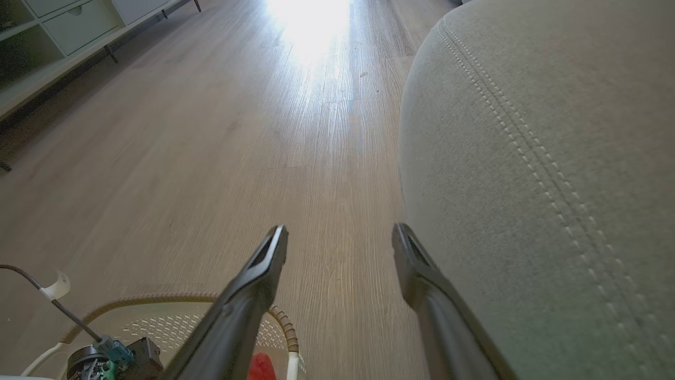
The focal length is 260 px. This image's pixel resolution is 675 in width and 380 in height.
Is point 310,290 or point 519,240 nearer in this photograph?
point 519,240

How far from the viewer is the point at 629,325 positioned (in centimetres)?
8.5

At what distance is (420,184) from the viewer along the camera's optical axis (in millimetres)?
285

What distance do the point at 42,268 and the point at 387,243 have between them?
0.768 metres

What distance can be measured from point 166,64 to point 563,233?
5.605 ft

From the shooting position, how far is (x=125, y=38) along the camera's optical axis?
70.97 inches

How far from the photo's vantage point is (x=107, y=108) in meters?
1.081

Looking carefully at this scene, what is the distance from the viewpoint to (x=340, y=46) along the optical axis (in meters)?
1.167

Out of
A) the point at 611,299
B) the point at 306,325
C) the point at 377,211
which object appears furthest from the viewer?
the point at 377,211

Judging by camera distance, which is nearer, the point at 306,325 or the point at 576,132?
the point at 576,132

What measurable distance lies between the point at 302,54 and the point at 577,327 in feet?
4.209

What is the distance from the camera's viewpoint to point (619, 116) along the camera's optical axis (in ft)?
0.402

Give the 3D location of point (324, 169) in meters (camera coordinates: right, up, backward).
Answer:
(-0.030, 0.053, -0.644)

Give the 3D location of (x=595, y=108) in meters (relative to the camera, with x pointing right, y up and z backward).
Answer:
(0.135, 0.043, -0.132)

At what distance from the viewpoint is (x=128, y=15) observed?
4.356 feet

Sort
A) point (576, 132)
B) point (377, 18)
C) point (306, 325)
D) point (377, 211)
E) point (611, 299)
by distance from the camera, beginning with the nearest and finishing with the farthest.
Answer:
point (611, 299), point (576, 132), point (306, 325), point (377, 211), point (377, 18)

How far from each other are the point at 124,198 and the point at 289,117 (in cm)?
50.3

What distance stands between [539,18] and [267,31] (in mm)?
1575

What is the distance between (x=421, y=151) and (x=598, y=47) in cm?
15.5

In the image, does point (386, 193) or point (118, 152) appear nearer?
point (386, 193)

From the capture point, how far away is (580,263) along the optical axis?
10.3cm

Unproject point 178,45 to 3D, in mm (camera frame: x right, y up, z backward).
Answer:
(-936, 860, -1520)

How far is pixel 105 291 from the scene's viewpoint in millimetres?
499
